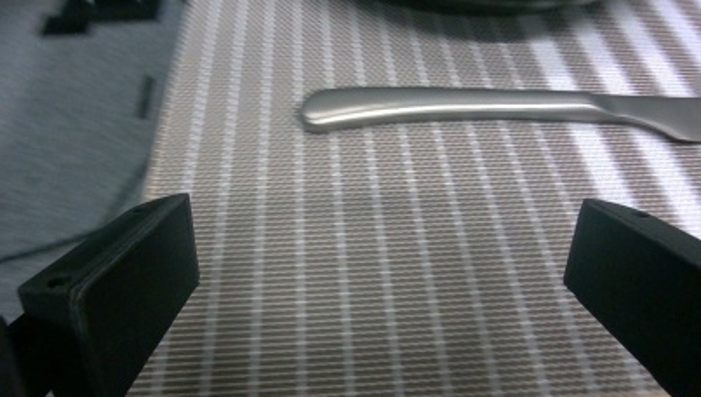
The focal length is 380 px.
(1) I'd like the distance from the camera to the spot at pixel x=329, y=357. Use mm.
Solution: 103 mm.
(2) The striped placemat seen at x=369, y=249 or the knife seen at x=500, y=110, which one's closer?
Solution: The striped placemat.
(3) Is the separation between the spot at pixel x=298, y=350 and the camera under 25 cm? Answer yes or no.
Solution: Yes.
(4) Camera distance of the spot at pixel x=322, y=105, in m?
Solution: 0.14 m.
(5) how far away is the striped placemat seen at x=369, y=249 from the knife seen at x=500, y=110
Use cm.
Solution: 7 cm.
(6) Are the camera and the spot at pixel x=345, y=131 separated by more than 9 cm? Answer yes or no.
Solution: Yes.
